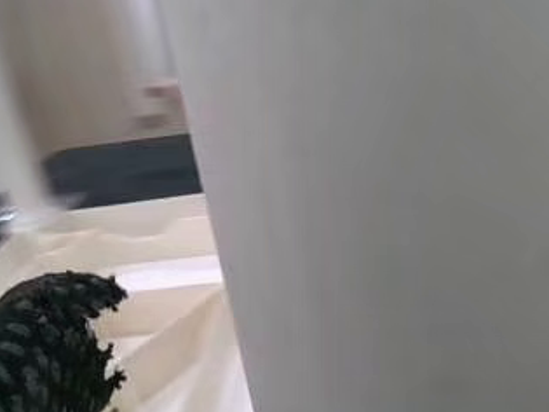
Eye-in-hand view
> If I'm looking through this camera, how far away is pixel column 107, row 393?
93 millimeters
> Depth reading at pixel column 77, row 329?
85 millimeters
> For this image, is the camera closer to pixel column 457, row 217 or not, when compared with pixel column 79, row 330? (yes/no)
yes
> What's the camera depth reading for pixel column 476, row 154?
54 millimeters
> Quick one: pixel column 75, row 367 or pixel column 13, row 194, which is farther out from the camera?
pixel column 13, row 194
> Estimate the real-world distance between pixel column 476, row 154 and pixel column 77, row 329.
54 millimeters
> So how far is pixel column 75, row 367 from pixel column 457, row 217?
50 millimeters
